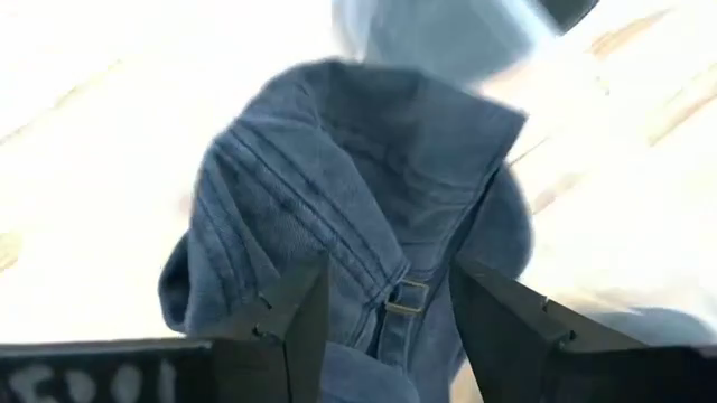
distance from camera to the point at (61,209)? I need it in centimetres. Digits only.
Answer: 25.1
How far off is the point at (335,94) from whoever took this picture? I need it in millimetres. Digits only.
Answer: 152
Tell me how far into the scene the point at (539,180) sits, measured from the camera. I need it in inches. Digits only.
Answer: 11.1
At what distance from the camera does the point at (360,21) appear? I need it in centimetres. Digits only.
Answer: 25.9
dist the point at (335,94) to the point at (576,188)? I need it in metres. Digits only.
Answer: 0.228
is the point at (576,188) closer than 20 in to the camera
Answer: Yes.
